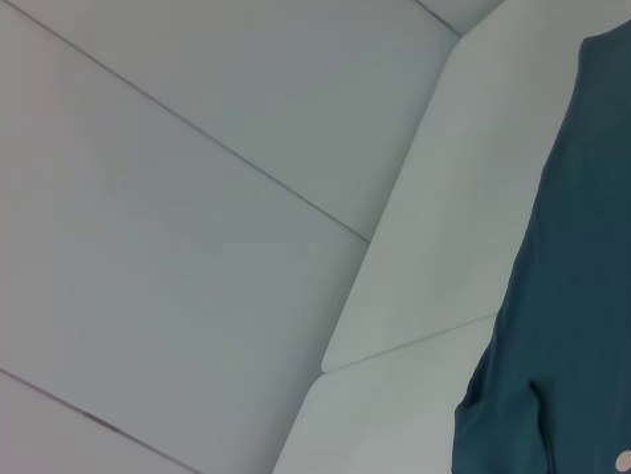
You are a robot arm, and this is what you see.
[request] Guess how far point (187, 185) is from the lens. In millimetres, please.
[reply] 1039 millimetres.
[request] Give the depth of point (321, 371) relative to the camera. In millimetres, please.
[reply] 1048 millimetres.
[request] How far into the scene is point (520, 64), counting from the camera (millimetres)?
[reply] 984 millimetres.
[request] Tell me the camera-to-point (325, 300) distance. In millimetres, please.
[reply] 1078 millimetres.
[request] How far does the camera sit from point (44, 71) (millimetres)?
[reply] 999 millimetres.
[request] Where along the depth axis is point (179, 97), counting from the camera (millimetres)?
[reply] 1063 millimetres.
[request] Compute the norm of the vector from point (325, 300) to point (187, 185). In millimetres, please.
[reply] 238 millimetres.
